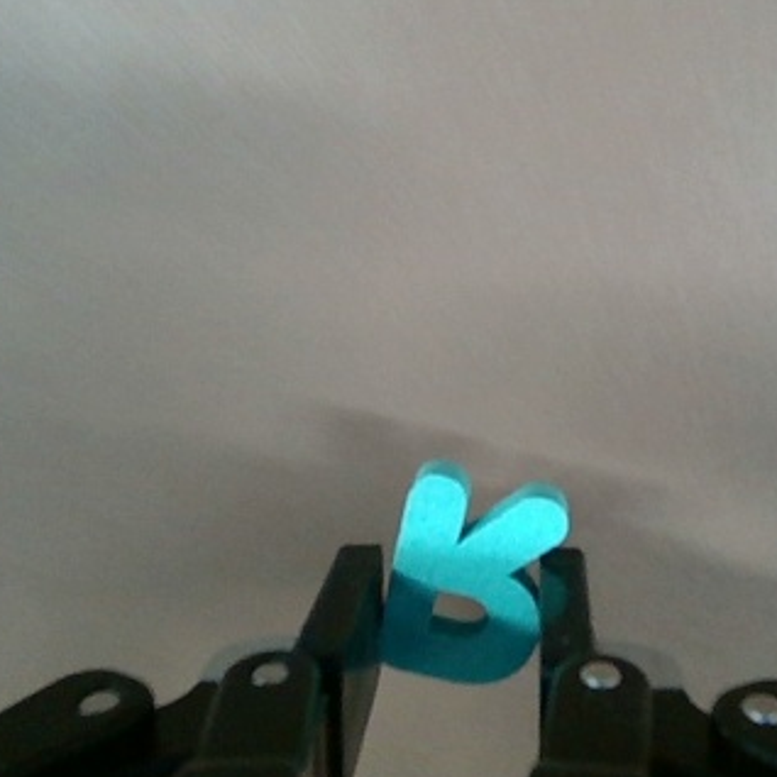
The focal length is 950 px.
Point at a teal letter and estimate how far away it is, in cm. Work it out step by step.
Position in the image: (465, 570)
Edge pixels: (395, 559), (533, 593)
Span in pixels = √((533 - 395)² + (593 - 559)²) = 142 px
Real span ≈ 2.2 cm
Depth = focal length · real span / span in pixels = 950 · 2.2 / 142 = 14.7 cm
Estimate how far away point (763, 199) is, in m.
0.18
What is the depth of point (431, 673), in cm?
15.1
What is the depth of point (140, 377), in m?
0.19
